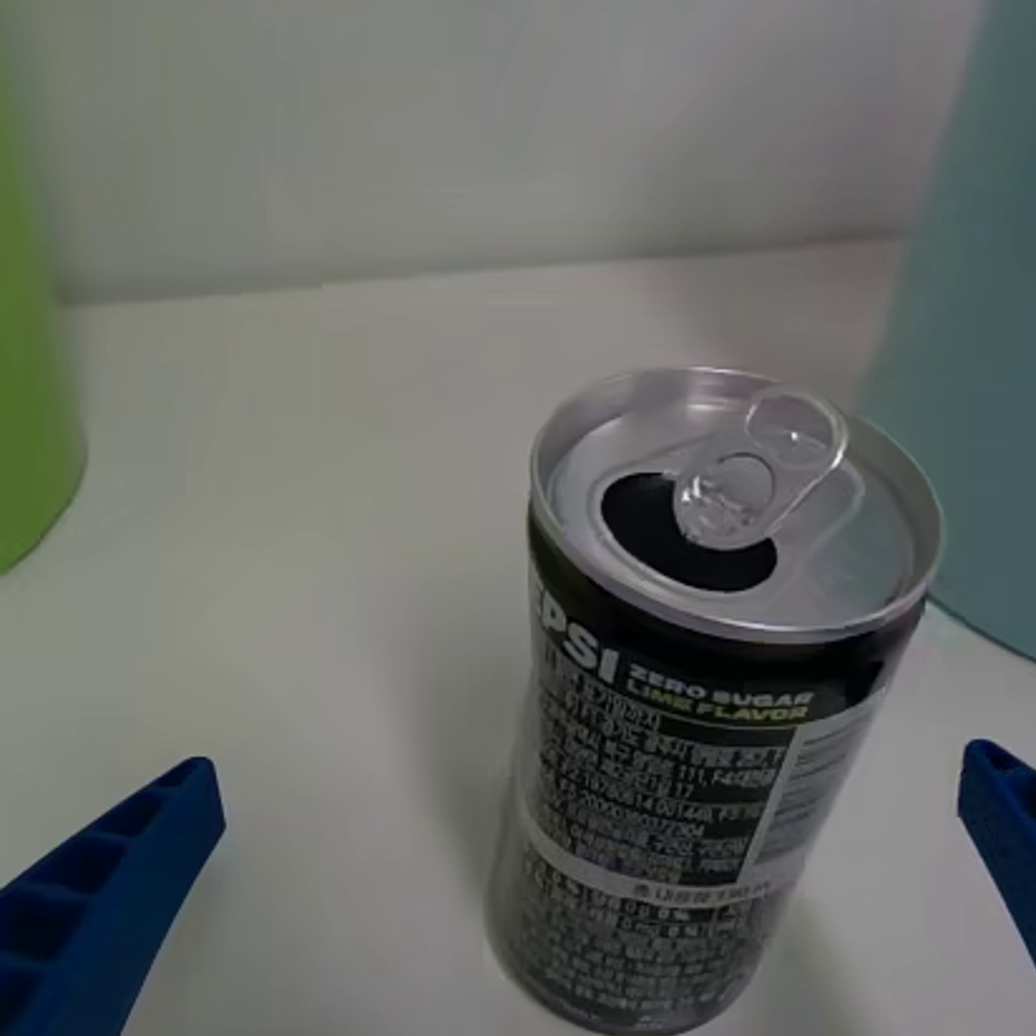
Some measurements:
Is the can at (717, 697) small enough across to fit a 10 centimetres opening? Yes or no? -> Yes
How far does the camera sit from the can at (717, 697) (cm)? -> Roughly 11.1 centimetres from the viewpoint.
